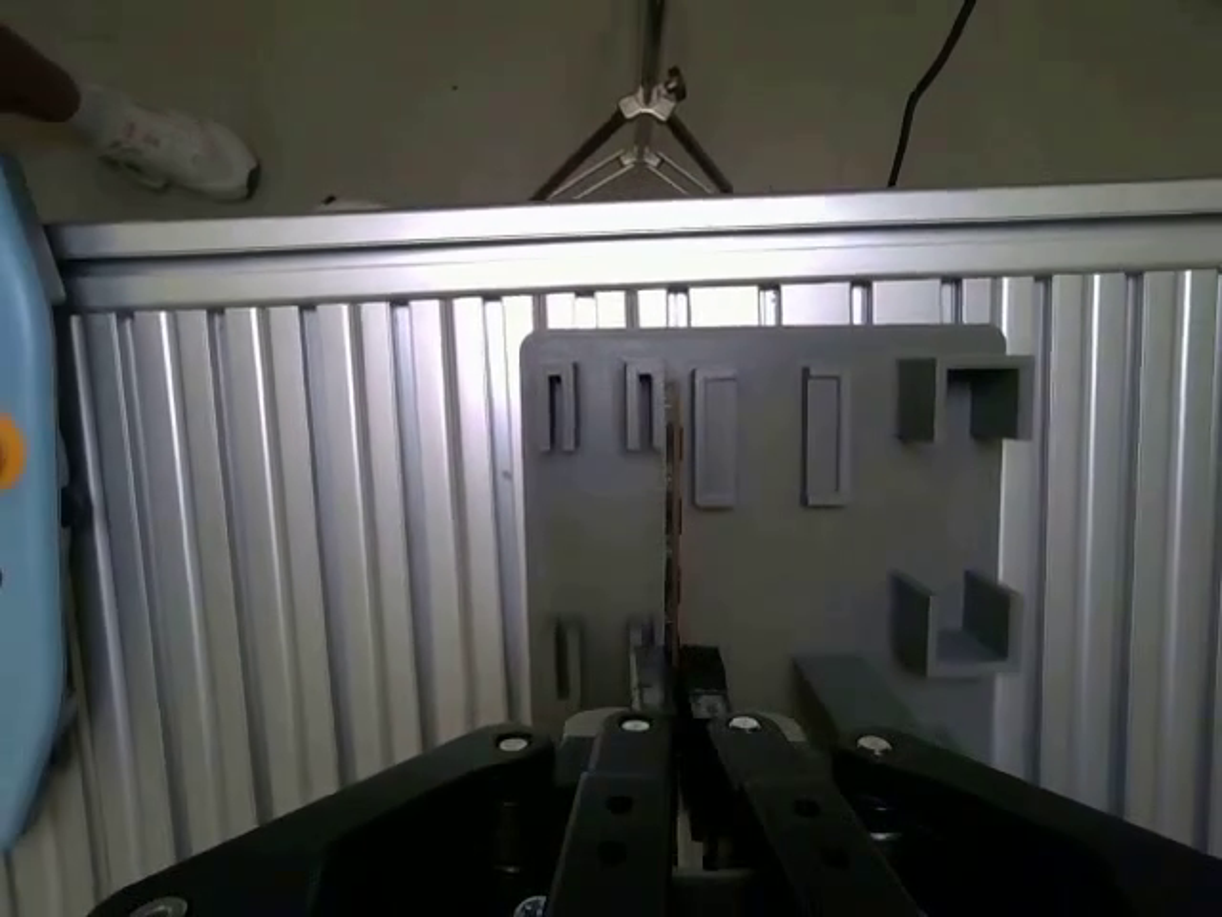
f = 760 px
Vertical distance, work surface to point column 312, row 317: 0 mm
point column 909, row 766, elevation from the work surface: 222 mm
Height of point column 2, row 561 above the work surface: 43 mm
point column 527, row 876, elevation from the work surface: 223 mm
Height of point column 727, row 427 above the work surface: 15 mm
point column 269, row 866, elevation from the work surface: 249 mm
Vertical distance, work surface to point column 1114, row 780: 0 mm
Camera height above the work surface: 329 mm
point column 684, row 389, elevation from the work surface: 17 mm
